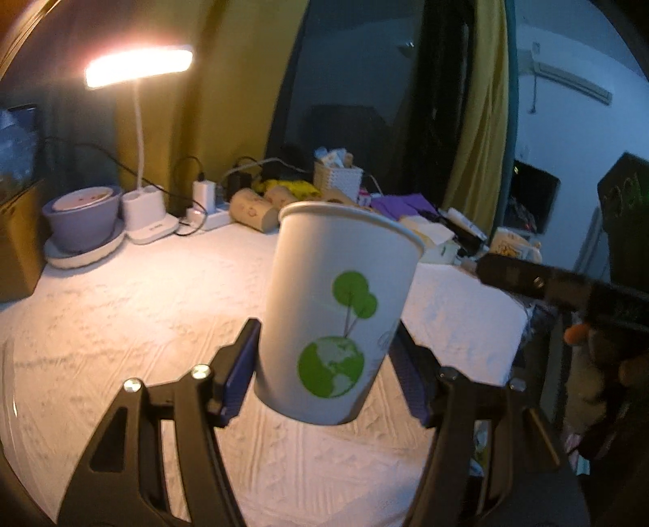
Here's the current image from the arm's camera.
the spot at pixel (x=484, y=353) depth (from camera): 24.8 centimeters
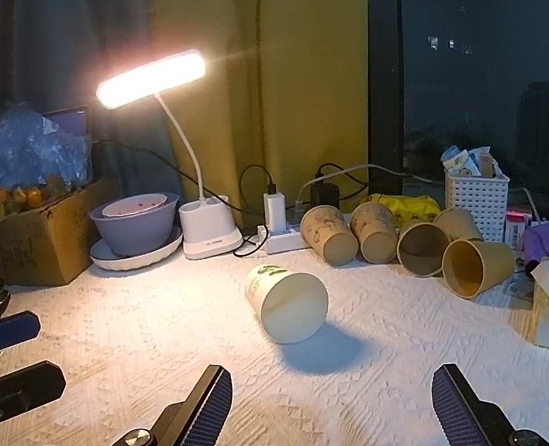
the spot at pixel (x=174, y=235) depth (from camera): 59.9 centimeters
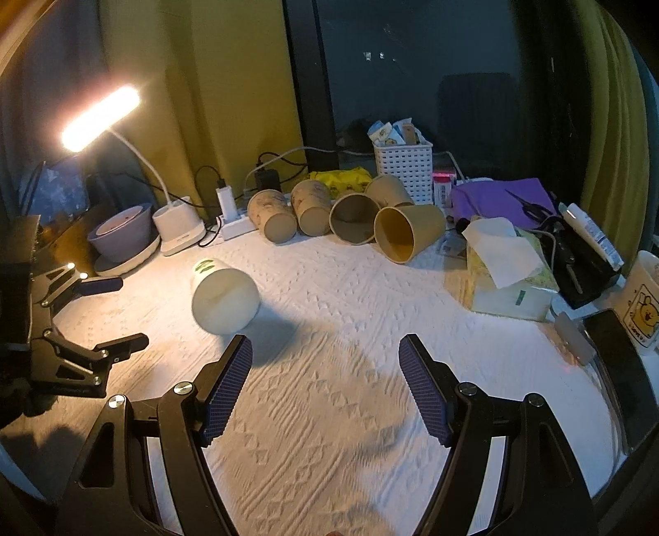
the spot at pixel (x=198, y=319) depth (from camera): 21.9 centimeters
